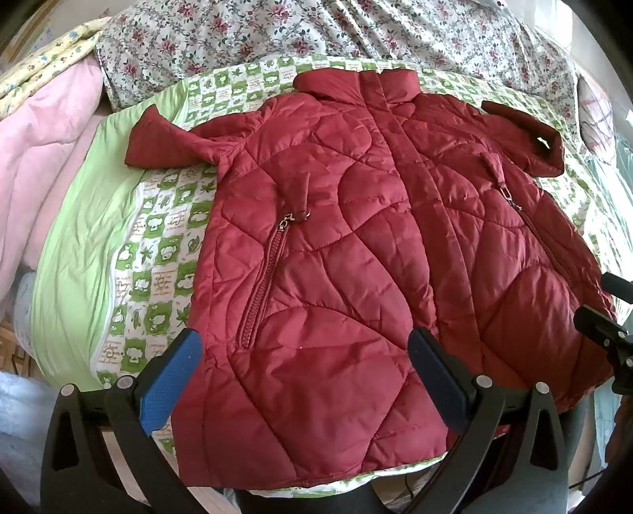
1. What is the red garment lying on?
Green-and-white patterned fabric
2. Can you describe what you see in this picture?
A dark red quilted jacket with short sleeves is spread out on green-and-white patterned fabric, with black gripper jaws in the foreground and other bedding around it.
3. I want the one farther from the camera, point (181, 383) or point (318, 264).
point (318, 264)
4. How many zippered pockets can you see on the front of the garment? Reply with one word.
Two
